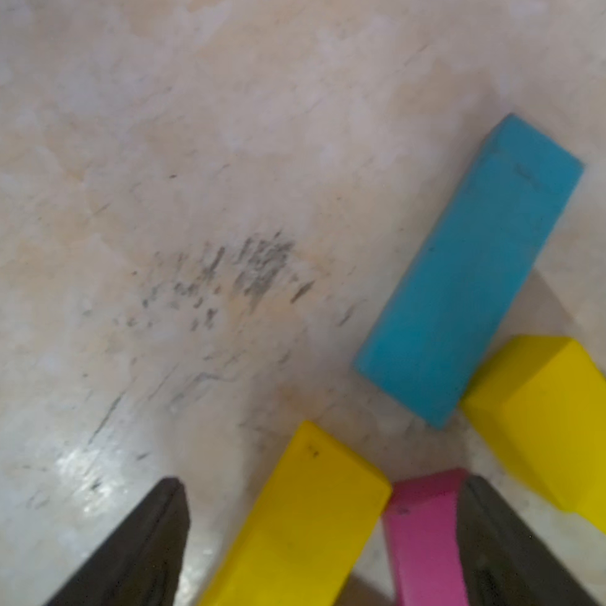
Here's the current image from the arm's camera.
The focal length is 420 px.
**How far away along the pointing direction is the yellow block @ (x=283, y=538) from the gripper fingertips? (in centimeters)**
Something like 0.6 centimeters.

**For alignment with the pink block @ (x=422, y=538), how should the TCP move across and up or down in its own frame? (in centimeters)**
Shift 2.8 centimeters right and 2.6 centimeters down.

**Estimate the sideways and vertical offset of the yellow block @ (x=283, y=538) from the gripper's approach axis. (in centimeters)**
Shift 1.0 centimeters left and 2.4 centimeters down.

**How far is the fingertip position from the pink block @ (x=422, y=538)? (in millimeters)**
39 millimeters in a straight line.

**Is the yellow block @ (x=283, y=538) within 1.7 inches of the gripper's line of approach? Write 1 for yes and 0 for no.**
1

